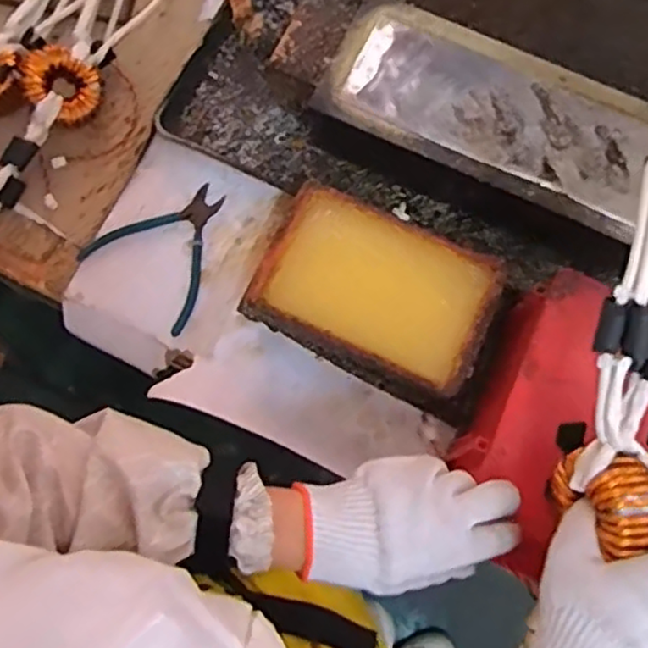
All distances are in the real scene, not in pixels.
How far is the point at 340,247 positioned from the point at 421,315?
9.6cm

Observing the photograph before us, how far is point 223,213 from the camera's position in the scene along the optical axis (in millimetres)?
681

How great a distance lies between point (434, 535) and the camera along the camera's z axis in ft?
1.42

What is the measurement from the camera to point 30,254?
2.289ft

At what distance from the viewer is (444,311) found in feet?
1.93

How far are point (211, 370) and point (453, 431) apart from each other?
0.23 metres

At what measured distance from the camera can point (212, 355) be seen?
2.109 ft

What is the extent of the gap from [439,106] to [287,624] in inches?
17.85

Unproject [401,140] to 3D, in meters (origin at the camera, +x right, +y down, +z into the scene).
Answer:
(0.070, -0.165, 0.606)

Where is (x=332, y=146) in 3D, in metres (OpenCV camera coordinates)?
(0.009, -0.183, 0.697)

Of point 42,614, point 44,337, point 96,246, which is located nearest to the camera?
point 42,614

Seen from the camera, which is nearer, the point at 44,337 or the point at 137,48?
the point at 137,48

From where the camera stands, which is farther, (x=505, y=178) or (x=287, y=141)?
(x=287, y=141)

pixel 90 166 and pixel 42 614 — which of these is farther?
pixel 90 166

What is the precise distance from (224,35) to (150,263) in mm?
268

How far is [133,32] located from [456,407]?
20.99 inches

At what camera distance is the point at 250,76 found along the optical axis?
2.379 feet

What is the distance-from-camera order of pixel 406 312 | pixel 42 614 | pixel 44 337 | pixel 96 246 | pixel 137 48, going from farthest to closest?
pixel 44 337 → pixel 137 48 → pixel 96 246 → pixel 406 312 → pixel 42 614

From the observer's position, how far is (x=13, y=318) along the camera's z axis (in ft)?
4.52

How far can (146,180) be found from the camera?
0.69m

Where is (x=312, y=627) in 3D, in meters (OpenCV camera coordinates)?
(-0.008, 0.215, 0.481)

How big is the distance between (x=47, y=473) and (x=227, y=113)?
450 mm

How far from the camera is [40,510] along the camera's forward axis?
1.233 feet
